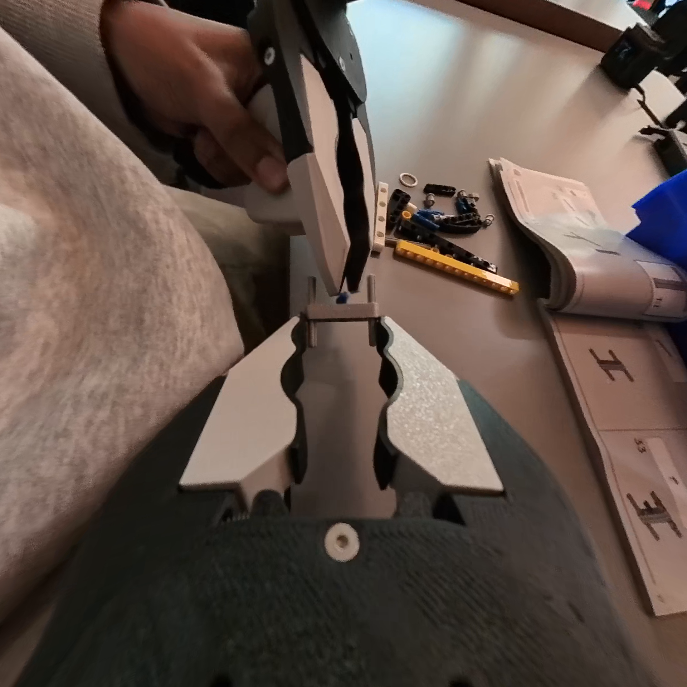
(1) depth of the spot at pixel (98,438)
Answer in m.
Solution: I'd estimate 0.08 meters.
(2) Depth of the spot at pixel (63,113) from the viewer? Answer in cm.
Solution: I'd say 11 centimeters.
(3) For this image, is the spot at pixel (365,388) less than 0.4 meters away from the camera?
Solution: yep
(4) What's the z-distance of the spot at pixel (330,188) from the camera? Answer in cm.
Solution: Depth: 13 centimeters.
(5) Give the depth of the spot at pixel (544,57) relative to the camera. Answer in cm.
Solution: That's 47 centimeters.
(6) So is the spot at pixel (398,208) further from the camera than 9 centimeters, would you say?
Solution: yep
